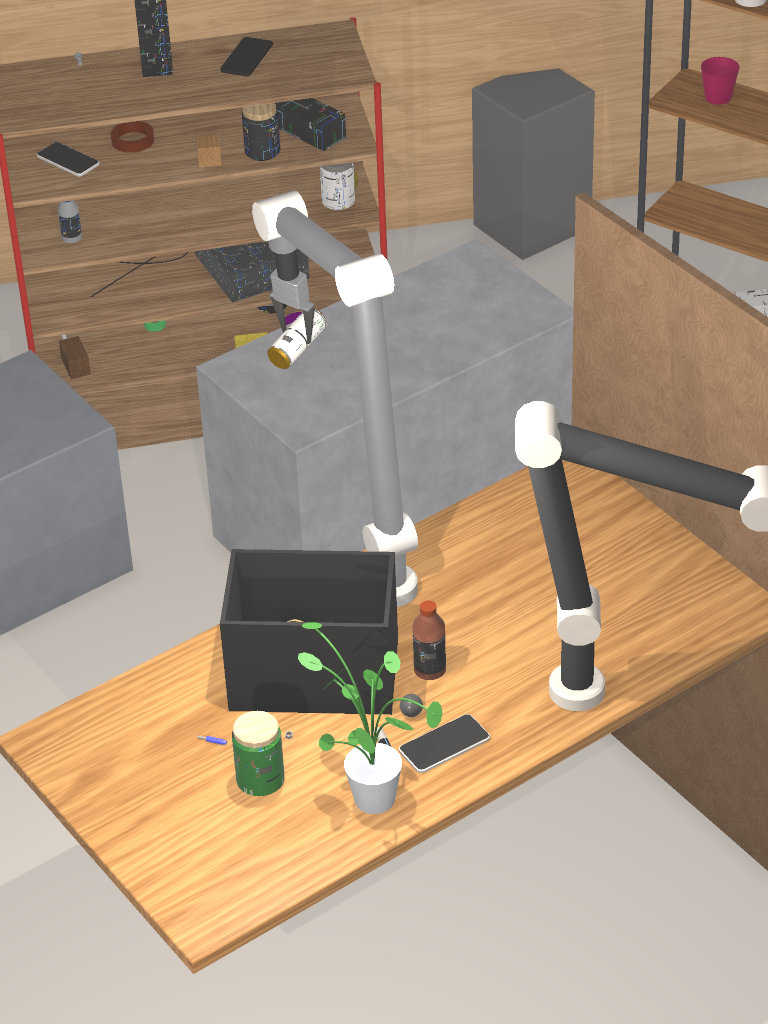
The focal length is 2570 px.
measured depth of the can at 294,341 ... 4.95 m
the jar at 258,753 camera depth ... 4.47 m
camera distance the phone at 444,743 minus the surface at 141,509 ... -1.67 m
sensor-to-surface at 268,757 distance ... 4.49 m
